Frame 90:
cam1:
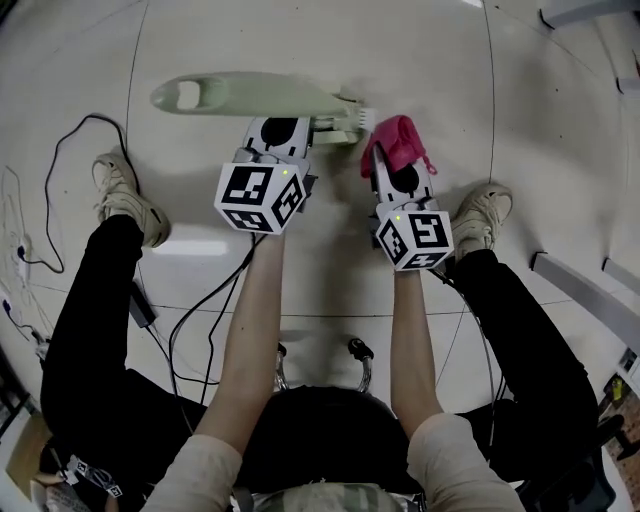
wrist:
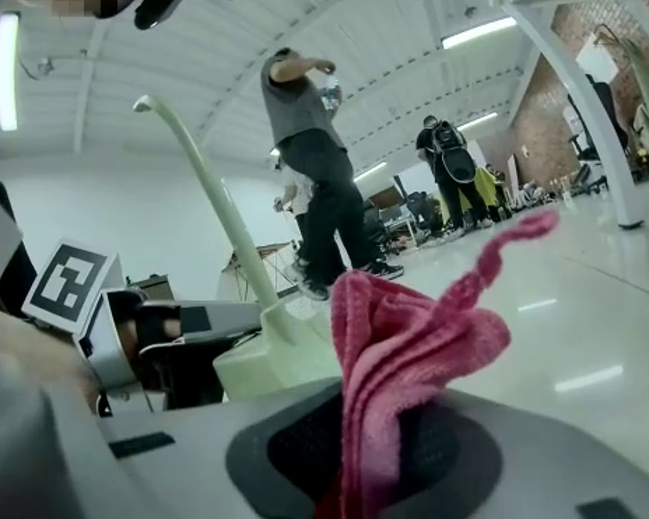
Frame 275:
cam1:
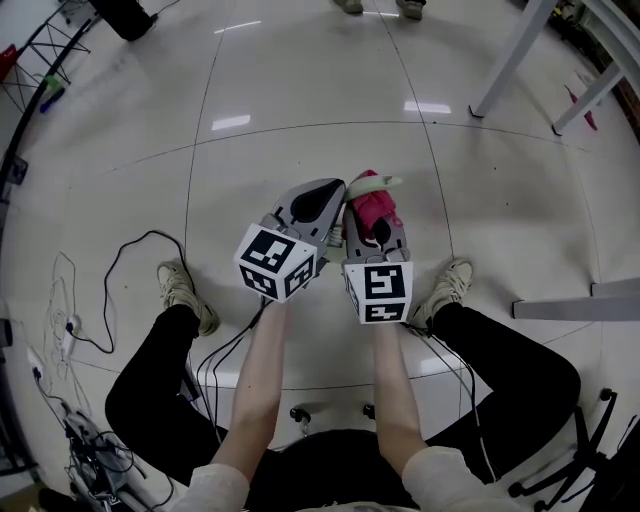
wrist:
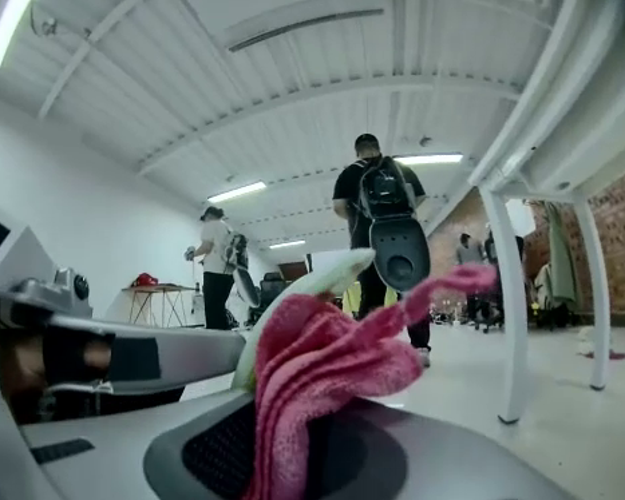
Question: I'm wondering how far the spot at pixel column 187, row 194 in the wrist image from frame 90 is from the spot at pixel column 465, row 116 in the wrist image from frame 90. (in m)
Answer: Roughly 6.43 m.

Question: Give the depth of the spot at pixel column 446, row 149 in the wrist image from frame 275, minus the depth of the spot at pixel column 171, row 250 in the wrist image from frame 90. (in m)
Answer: 0.54 m.

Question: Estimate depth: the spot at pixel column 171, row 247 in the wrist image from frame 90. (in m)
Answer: Roughly 2.73 m.

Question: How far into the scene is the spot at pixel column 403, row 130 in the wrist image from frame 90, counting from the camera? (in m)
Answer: Roughly 4.68 m.

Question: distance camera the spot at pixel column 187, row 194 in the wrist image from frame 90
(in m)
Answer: Roughly 3.10 m.

